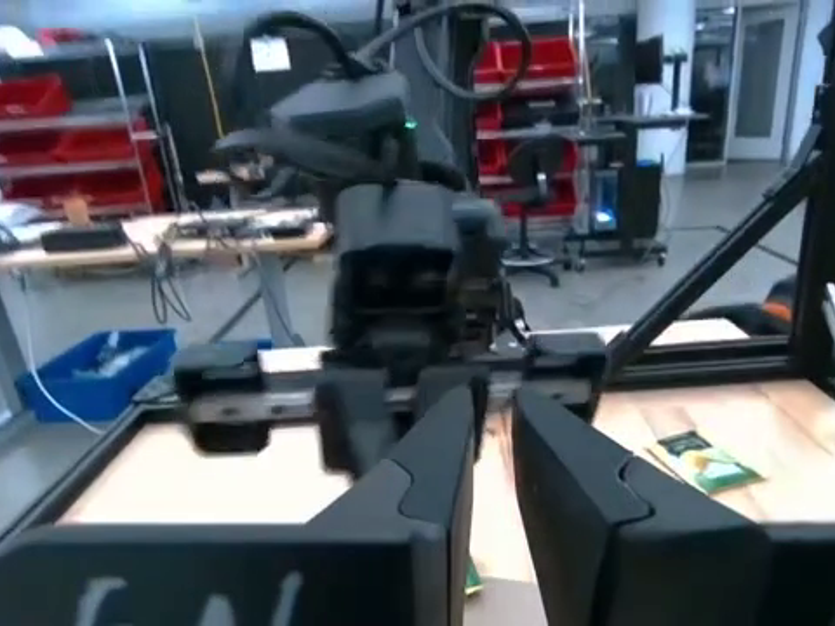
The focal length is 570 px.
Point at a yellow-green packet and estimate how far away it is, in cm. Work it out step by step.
Location: (694, 459)
Edge pixels: (661, 438), (738, 486)
Size in pixels = sqrt((738 - 661)^2 + (486 - 438)^2) = 91 px
True size: about 7.6 cm
Depth = focal length * true size / size in pixels = 570 * 7.6 / 91 = 47.6 cm
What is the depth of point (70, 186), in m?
3.86
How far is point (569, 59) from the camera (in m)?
3.61
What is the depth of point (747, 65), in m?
4.59
